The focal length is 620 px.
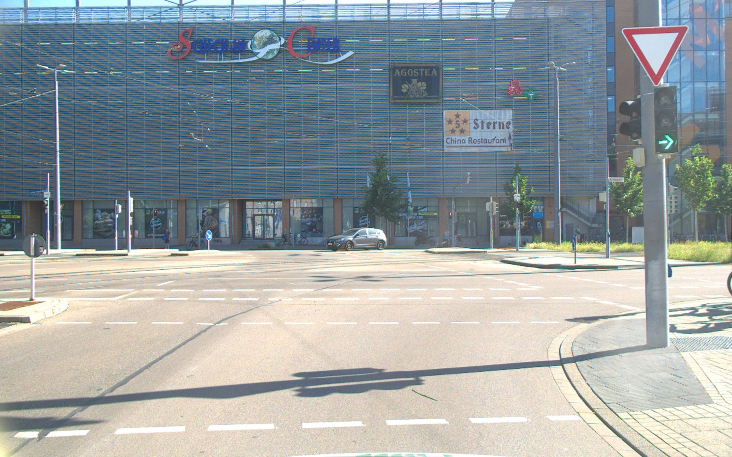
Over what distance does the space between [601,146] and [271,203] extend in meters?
34.4

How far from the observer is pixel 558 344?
8446 millimetres

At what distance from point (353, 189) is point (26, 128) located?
112 ft

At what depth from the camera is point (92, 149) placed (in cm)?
6305

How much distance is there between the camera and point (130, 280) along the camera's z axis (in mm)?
17130

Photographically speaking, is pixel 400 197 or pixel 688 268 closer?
pixel 688 268

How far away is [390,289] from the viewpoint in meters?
14.8

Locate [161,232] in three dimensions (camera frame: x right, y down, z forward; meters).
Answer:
(-21.73, 0.74, 63.35)

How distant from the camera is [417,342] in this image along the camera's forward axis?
27.9 feet

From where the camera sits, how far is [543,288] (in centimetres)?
1537

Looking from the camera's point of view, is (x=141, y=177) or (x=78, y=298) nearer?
(x=78, y=298)

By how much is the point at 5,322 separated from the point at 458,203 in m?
57.7

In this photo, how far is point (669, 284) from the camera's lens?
53.9 feet

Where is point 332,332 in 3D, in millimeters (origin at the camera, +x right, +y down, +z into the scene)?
(-591, 1543, 9258)

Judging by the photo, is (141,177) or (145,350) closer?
(145,350)

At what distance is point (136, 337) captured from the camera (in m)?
8.51

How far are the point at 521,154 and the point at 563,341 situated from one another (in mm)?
55698

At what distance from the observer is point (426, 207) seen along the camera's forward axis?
63000mm

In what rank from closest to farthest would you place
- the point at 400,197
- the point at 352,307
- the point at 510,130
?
the point at 352,307 < the point at 400,197 < the point at 510,130

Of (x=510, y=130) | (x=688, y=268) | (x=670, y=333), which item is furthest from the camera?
(x=510, y=130)

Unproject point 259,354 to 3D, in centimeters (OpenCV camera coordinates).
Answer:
(-135, 149, 740)

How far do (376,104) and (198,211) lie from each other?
2108cm

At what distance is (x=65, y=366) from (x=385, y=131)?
57344 millimetres
